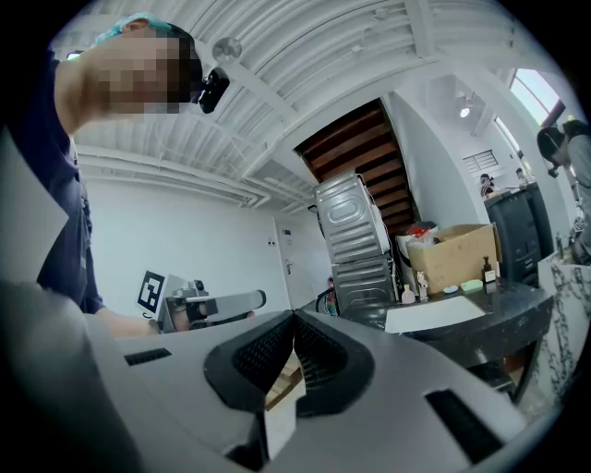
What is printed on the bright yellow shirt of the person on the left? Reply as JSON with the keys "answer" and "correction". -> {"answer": null, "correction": "The person on the left is wearing a dark blue shirt, not a bright yellow one."}
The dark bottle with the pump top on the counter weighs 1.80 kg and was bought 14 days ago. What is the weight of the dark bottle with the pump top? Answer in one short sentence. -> The dark bottle weighs 1.80 kg.
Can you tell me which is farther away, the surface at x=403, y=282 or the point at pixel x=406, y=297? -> The surface at x=403, y=282.
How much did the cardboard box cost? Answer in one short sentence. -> I can't tell the box's price from the photo.
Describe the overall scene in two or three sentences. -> This is a wide fisheye view of a bright room with white walls and a ridged ceiling, seen from a gripper with dark jaws at the bottom. A person stands on the left near another device, and a dark counter on the right holds a box and some small items. More people can be seen at the far right.
